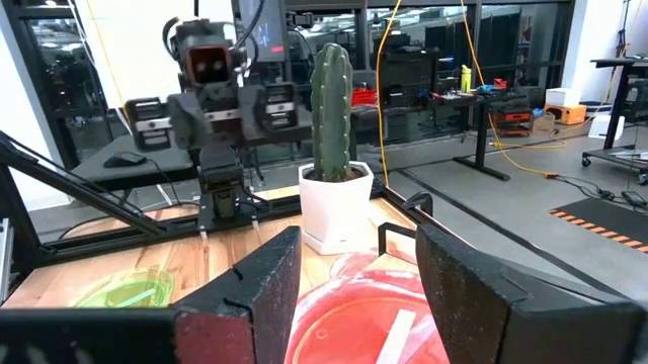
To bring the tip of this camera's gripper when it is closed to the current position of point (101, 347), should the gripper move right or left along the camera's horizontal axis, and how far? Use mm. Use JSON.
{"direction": "left", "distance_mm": 36}

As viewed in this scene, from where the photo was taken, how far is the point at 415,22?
13.897 feet

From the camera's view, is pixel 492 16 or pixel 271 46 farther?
pixel 492 16

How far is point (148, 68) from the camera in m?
2.971

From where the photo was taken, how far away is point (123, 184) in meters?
0.969

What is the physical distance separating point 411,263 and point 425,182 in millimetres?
3151

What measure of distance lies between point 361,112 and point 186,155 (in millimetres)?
1783

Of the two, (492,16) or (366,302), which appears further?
(492,16)

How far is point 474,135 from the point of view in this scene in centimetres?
484.0

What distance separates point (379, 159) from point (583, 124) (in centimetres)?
345.3

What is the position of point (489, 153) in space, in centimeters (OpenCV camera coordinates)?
(197.8, -36.8, 411.2)

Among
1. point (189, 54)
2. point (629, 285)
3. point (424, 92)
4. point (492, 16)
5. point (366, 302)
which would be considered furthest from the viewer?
point (492, 16)

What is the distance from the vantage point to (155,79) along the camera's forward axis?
9.897 feet

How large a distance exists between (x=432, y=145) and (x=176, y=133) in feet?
14.760

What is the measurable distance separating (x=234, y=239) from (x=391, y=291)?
1.616ft

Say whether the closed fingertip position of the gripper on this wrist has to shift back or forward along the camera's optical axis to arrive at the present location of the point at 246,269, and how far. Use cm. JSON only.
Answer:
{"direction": "back", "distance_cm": 3.6}

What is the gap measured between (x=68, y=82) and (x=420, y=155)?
3835 millimetres

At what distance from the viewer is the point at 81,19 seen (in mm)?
2711

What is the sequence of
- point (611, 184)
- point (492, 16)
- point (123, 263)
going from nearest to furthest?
point (123, 263) → point (611, 184) → point (492, 16)

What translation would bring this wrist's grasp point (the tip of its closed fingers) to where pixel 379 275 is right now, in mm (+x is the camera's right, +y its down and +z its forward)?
(29, 58, 163)

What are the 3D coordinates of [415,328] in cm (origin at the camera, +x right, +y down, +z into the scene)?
(5.8, 10.1, 22.7)

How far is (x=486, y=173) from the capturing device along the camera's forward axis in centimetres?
343.4

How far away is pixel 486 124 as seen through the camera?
3.422 metres

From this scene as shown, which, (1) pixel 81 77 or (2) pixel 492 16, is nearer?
(1) pixel 81 77

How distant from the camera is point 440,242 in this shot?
0.297ft

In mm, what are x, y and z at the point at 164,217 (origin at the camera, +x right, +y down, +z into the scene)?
(-402, 85, 789)

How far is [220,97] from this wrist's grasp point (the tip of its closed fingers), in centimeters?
32.0
